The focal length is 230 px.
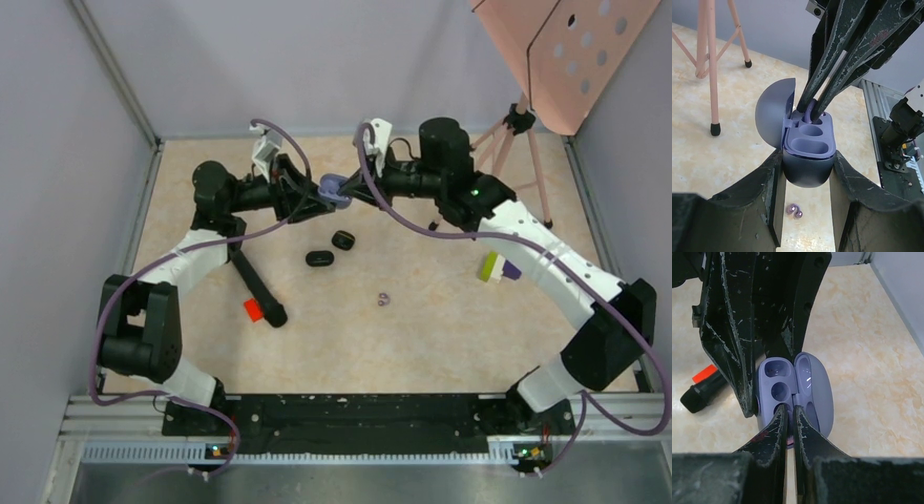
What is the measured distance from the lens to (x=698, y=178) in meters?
0.405

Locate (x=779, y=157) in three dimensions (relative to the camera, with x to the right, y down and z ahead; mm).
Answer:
(-10, 17, 124)

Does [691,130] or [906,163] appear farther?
[906,163]

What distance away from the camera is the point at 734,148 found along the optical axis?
470mm

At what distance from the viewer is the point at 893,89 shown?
88.3 cm

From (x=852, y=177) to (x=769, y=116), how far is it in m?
0.052

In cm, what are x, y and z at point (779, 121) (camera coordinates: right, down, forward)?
(-0.9, -0.2, 11.7)

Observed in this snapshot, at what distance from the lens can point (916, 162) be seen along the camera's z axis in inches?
24.55

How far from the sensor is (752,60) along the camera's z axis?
714 millimetres

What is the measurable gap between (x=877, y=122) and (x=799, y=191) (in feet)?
1.202

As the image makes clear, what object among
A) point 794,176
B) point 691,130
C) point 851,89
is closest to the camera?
point 794,176

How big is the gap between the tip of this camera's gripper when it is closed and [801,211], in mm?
301

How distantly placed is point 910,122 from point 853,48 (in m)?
0.468

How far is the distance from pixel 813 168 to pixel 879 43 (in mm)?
81

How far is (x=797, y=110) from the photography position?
14.0 cm

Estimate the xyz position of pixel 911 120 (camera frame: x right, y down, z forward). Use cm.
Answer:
(27.1, -1.3, 52.8)

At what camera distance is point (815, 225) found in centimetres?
41.3

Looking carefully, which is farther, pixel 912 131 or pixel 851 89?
pixel 851 89

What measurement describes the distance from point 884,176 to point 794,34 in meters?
0.523

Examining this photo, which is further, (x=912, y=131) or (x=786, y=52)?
(x=786, y=52)

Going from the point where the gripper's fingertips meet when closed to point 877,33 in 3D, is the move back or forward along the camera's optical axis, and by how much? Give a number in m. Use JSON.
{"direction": "back", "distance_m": 0.024}

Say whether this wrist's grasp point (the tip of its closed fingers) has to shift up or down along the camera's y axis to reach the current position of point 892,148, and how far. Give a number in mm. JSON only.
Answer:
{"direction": "down", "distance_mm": 42}

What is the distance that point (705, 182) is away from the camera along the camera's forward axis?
40.5cm

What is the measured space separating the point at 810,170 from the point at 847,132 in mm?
527

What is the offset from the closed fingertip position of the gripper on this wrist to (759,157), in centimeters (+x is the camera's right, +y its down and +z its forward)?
(-8.6, 4.6, 32.7)

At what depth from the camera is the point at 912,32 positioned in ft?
0.513

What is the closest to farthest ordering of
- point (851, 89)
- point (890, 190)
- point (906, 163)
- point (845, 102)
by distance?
point (890, 190) < point (906, 163) < point (845, 102) < point (851, 89)
